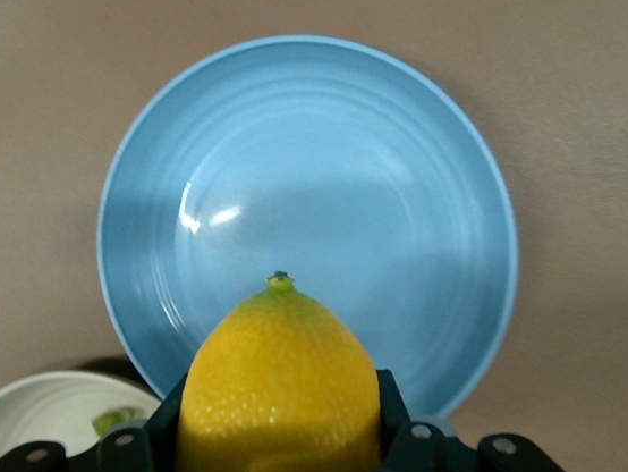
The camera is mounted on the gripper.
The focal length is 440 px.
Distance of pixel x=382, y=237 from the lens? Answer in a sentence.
Its depth is about 21 cm.
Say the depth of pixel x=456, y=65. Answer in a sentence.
It's about 20 cm away.
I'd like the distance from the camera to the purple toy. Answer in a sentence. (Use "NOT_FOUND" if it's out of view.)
NOT_FOUND
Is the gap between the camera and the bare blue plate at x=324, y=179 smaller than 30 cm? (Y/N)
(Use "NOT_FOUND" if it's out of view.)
Y.
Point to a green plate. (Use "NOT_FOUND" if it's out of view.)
NOT_FOUND
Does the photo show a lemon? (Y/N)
Y.
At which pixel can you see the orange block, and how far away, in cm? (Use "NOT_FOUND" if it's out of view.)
NOT_FOUND
